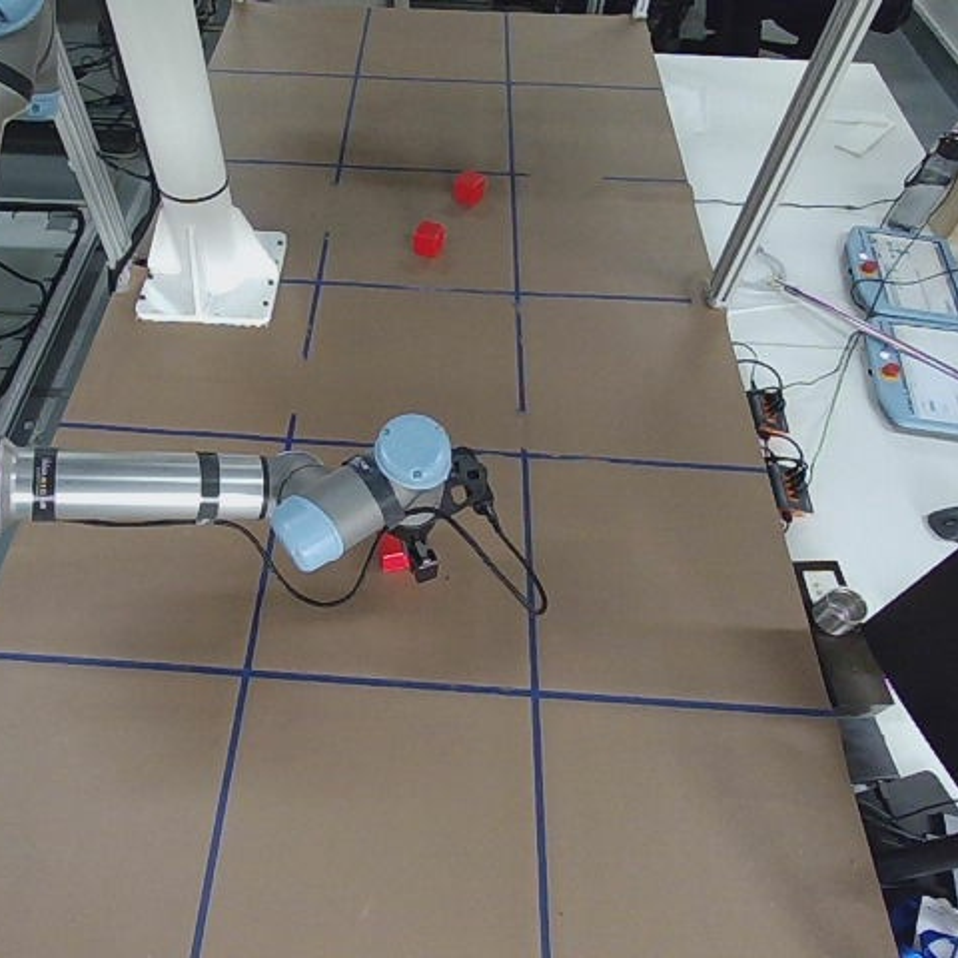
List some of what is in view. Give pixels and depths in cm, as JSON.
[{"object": "black monitor", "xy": [953, 647], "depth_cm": 85.7}, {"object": "aluminium frame post", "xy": [845, 32], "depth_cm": 101.8}, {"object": "orange connector block", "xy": [767, 402], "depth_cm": 138.7}, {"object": "metal cup", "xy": [839, 611], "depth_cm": 108.7}]
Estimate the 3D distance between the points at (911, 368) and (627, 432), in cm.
65.4
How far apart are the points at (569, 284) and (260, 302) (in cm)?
61.9
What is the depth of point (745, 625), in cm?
106.4
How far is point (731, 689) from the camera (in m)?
1.010
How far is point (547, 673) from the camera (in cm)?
102.6
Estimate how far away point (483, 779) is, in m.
0.945
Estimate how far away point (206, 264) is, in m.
1.371
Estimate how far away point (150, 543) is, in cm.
114.1
